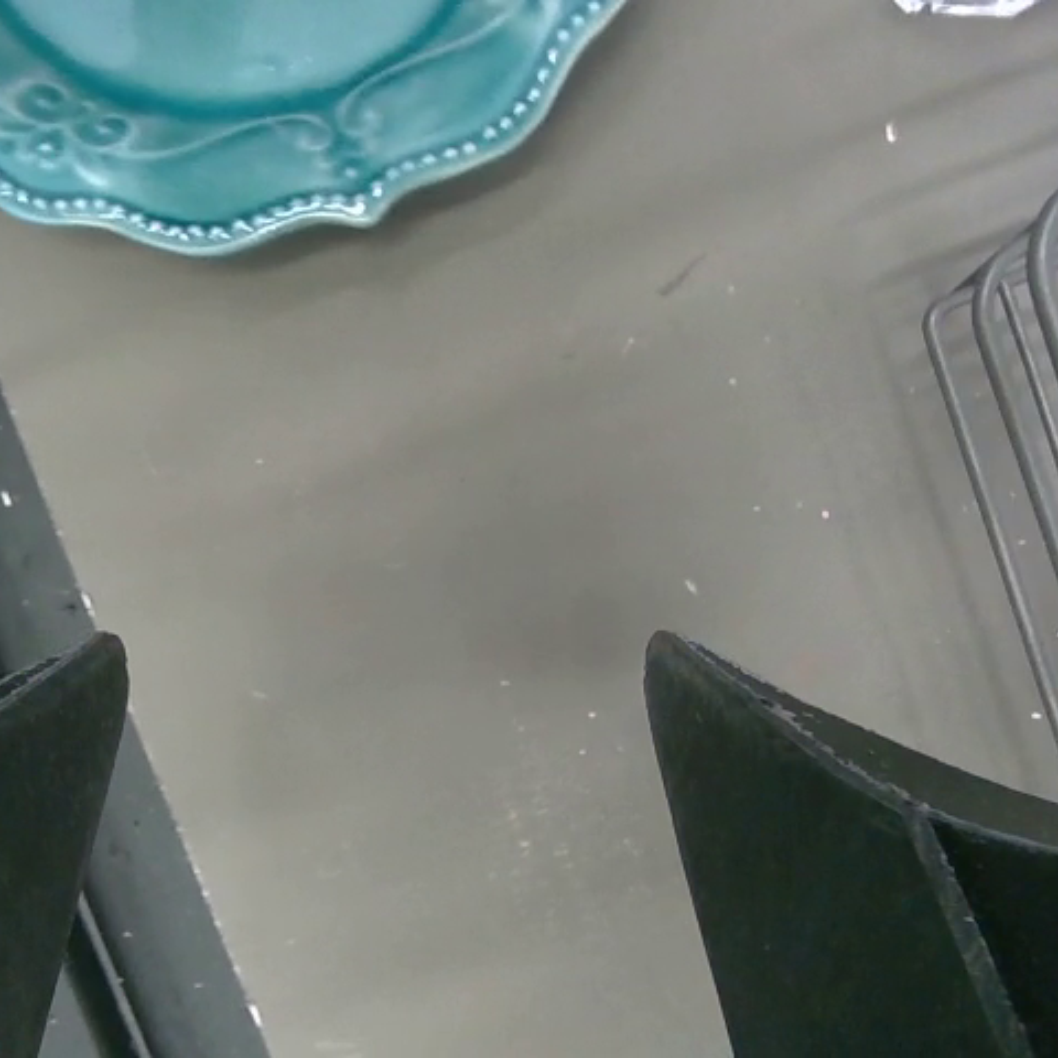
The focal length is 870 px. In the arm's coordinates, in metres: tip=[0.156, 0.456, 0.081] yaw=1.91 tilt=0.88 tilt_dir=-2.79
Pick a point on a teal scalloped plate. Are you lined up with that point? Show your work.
Teal scalloped plate: at (190, 126)
Going straight down, the gripper lands at: (392, 617)
Gap right in the picture ≈ -0.048 m
Gap up in the picture ≈ 0.114 m
Picture right, in the arm's axes = (cos(yaw), sin(yaw)) = (cos(1.91), sin(1.91)) = (-0.333, 0.943)
Picture up, in the arm's axes = (-sin(yaw), cos(yaw)) = (-0.943, -0.333)
Move = gap right × picture right + gap up × picture up = -0.048 × (-0.333, 0.943) + 0.114 × (-0.943, -0.333) = (-0.092, -0.083) m
Goal = tip + move = (0.156, 0.456) + (-0.092, -0.083) = (0.064, 0.373) m
Distance to move = √((-0.092)² + (-0.083)²) = 0.124 m
Lined up (within 0.02 m)? 0.124 ≥ 0.02, so no
